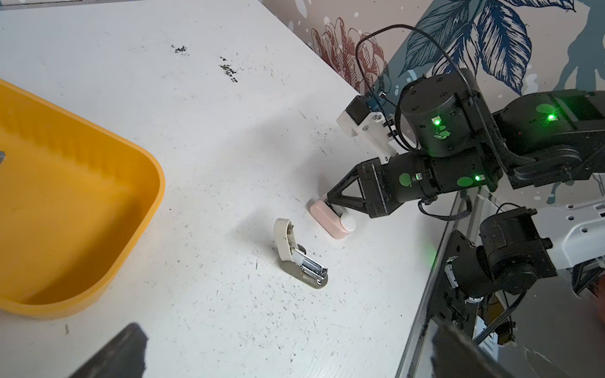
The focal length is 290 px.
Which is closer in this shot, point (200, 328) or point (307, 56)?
point (200, 328)

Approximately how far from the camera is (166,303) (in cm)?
30.2

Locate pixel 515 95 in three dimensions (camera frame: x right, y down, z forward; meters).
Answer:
(0.425, -0.177, 0.600)

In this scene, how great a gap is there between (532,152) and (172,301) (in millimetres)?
376

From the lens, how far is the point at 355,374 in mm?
357

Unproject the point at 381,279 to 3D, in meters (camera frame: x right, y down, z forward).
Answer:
(0.115, 0.122, 0.448)

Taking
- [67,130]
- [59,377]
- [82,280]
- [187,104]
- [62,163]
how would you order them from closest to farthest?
1. [59,377]
2. [82,280]
3. [67,130]
4. [62,163]
5. [187,104]

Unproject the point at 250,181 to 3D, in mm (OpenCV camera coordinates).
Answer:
(-77, -12, 430)

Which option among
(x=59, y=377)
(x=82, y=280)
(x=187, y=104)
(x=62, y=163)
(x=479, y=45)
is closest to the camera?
(x=59, y=377)

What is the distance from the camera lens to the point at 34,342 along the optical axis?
243 millimetres

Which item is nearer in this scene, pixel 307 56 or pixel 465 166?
pixel 465 166

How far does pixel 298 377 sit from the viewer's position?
0.33 meters

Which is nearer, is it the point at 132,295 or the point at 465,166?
the point at 132,295

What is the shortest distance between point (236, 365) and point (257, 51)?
21.58 inches

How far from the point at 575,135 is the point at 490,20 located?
16.05 inches

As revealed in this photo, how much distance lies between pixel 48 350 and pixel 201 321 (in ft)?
0.41

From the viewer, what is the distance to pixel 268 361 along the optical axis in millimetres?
321

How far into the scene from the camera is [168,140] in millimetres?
402

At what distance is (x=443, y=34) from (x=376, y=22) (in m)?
0.15

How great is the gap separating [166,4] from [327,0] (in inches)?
14.91

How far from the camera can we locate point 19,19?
39.2 cm

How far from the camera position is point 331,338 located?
0.37 m

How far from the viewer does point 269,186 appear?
1.448 ft
